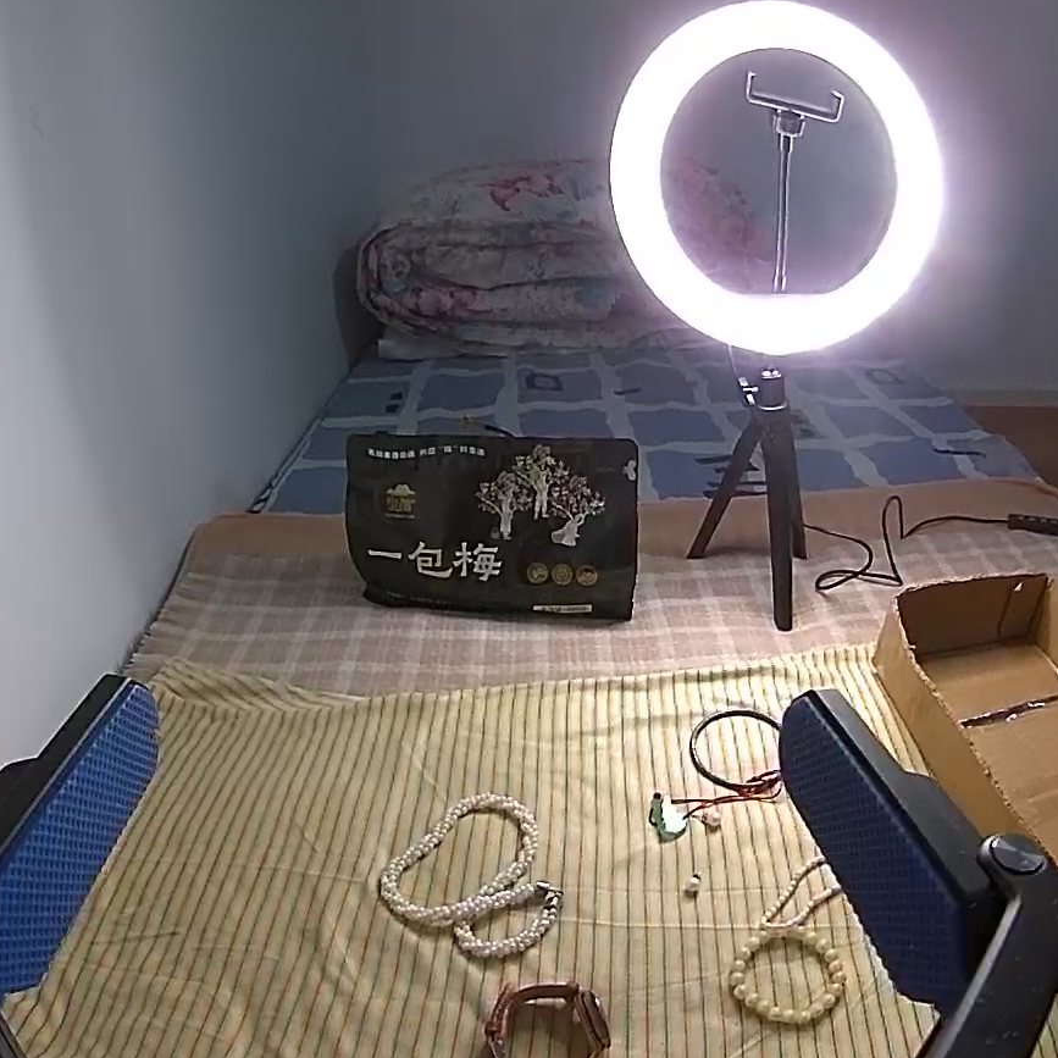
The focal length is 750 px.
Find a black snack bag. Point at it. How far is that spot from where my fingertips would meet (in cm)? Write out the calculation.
Where the fingertips would meet: pixel (458, 669), depth ~ 13.1 cm
Black snack bag: pixel (492, 526), depth ~ 59.7 cm
Forward = object depth - fingertip depth = 59.7 - 13.1 = 46.6 cm
Right of the fingertips ~ 2.6 cm
Down from the fingertips ~ 0.7 cm
Distance = sqrt(forward**2 + right**2 + down**2) = sqrt(46.6**2 + 2.6**2 + 0.7**2) = 46.7 cm
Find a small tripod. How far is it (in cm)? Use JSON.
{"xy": [781, 497], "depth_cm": 56.8}
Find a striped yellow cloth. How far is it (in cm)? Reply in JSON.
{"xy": [238, 1022], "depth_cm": 29.7}
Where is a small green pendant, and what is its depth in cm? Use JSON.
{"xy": [663, 816], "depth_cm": 40.7}
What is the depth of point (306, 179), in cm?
112.0
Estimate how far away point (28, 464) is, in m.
0.481
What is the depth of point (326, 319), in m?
1.232
